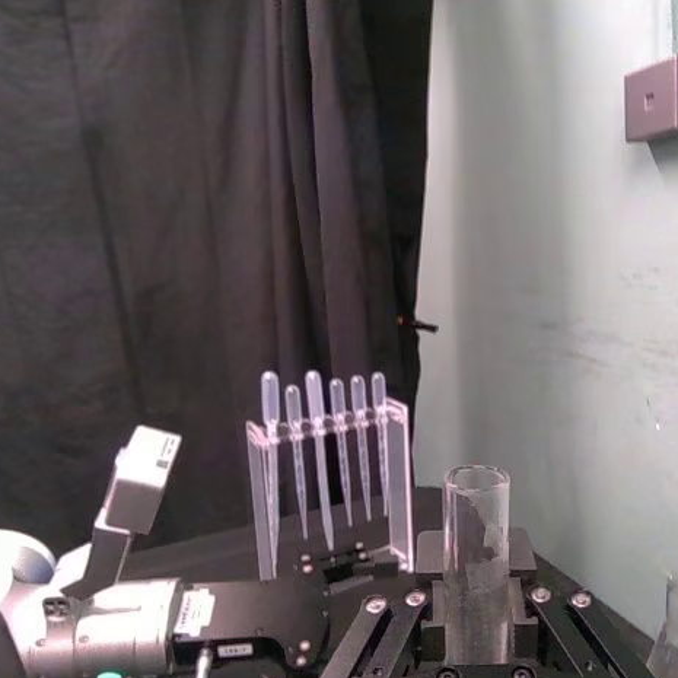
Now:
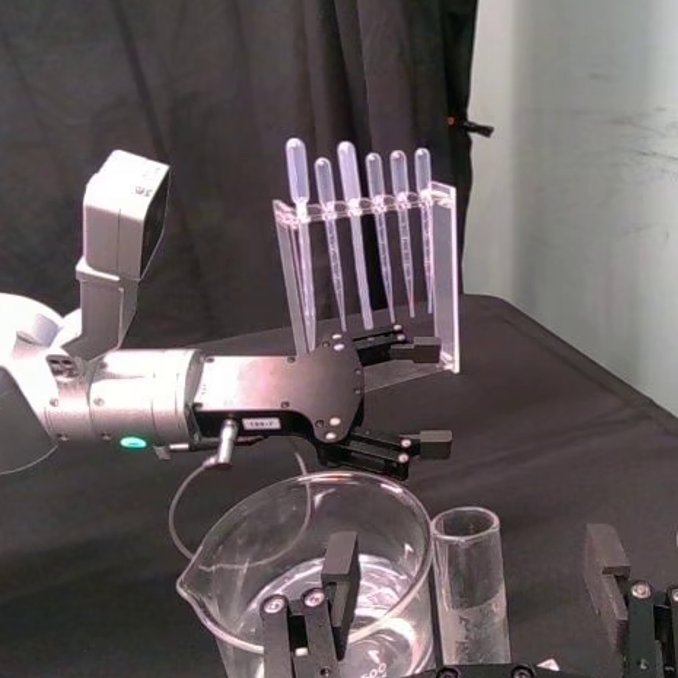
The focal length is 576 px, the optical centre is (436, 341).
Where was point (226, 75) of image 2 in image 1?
[198, 283]
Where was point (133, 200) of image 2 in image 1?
[155, 472]
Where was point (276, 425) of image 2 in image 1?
[249, 650]
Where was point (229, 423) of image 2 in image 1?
[205, 652]
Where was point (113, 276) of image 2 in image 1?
[124, 530]
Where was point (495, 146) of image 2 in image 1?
[440, 338]
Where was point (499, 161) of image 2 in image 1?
[444, 351]
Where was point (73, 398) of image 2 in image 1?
[60, 637]
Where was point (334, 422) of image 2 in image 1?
[304, 646]
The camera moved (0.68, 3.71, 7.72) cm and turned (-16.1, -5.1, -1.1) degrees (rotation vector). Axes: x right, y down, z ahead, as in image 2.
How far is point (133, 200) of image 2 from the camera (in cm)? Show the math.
Same point in image 1: (155, 472)
Lens distortion: small
With the camera's turn undone = (155, 472) rotated by (16.1, 5.1, 1.1) degrees = (221, 301)
Shift in y = 301 - 200 = 101 px
Pixels from centre = 301 - 341 = -40 px
Depth = (focal length · move down - pixels from centre · move ahead) / shift = (576 · 3.71 - (-40) · 7.72) / 101 = (2136.96 - (-308.8)) / 101 = 2445.76 / 101 = 24.2 cm
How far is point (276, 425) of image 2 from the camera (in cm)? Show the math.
Same point in image 1: (249, 650)
Lens distortion: small
With the camera's turn undone = (249, 650) rotated by (16.1, 5.1, 1.1) degrees = (316, 457)
Shift in x = 316 - 276 = 40 px
Pixels from centre = 316 - 436 = -120 px
Depth = (focal length · move right - pixels from centre · move ahead) / shift = (576 · 0.68 - (-120) · 7.72) / 40 = (391.68 - (-926.4)) / 40 = 1318.08 / 40 = 33.0 cm
